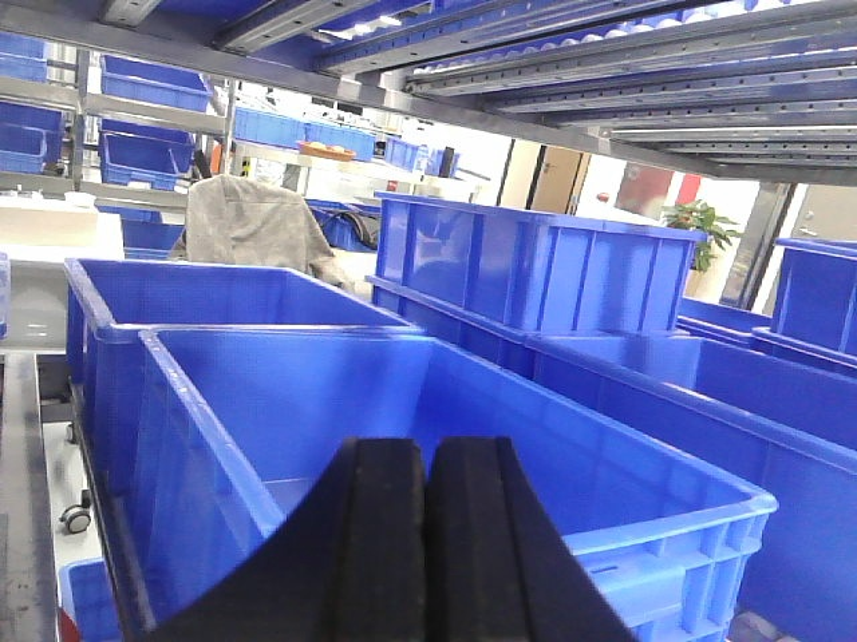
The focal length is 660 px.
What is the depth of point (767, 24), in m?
0.575
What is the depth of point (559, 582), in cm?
8.0
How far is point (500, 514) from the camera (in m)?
0.093
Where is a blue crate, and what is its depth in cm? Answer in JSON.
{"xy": [540, 273], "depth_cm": 84.0}
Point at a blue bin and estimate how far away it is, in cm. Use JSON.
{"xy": [613, 471], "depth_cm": 48.0}
